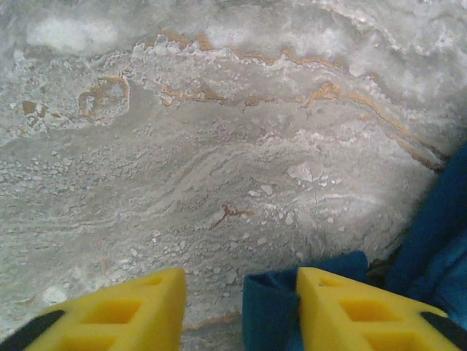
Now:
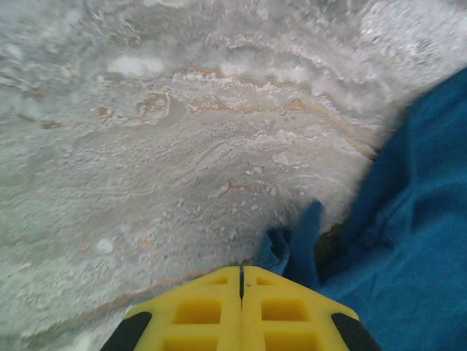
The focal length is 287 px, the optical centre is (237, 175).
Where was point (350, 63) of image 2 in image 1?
[412, 23]
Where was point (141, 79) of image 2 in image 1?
[83, 55]
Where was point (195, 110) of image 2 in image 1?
[169, 102]
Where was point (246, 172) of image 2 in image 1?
[250, 192]
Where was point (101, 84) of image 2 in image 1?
[20, 65]
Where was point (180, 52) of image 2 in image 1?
[142, 9]
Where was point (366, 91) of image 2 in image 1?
[434, 67]
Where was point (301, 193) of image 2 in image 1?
[329, 220]
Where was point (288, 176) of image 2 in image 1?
[311, 197]
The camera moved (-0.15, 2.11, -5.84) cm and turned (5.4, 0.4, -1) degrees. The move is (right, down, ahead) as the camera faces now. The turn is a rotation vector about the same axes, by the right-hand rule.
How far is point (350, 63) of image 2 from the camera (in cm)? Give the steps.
Match in image 1: (412, 23)
Lens distortion: small
With the camera's turn undone = (412, 23) rotated by (-5.4, -0.4, 1) degrees = (404, 59)
Parallax in x = 404 - 350 = 54 px
Pixels from centre = 404 - 237 = 167 px
Depth = (focal length · move right - pixels from centre · move ahead) / parallax = (287 · (-0.15) - 167 · (-5.84)) / 54 = (-43.05 - (-975.28)) / 54 = 932.23 / 54 = 17.3 cm
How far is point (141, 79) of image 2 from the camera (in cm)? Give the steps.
Match in image 1: (83, 55)
Lens distortion: small
With the camera's turn undone = (83, 55) rotated by (-5.4, -0.4, 1) degrees = (88, 83)
Parallax in x = 88 - 141 = -53 px
Pixels from centre = 88 - 237 = -149 px
Depth = (focal length · move right - pixels from centre · move ahead) / parallax = (287 · (-0.15) - (-149) · (-5.84)) / (-53) = (-43.05 - 870.16) / (-53) = -913.21 / (-53) = 17.2 cm
